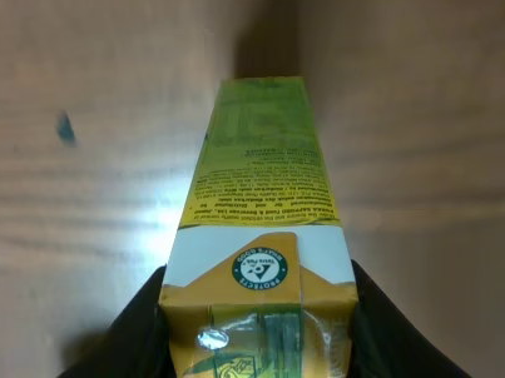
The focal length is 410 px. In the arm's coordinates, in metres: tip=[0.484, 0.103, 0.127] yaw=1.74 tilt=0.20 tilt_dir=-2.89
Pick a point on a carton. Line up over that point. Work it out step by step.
Carton: at (258, 296)
Spot straight below the gripper: (249, 299)
Offset right in the picture ≈ 0.002 m
Offset up in the picture ≈ 0.014 m
Picture right, in the arm's axes = (cos(yaw), sin(yaw)) = (cos(1.74), sin(1.74)) = (-0.168, 0.986)
Picture up, in the arm's axes = (-sin(yaw), cos(yaw)) = (-0.986, -0.168)
Move = offset right × picture right + offset up × picture up = 0.002 × (-0.168, 0.986) + 0.014 × (-0.986, -0.168) = (-0.014, 0.000) m
Target = tip + move = (0.484, 0.103) + (-0.014, 0.000) = (0.470, 0.103) m
Length of the move = √((-0.014)² + 0.000²) = 0.014 m
Lined up already (within 0.02 m)? 0.014 < 0.02, so yes
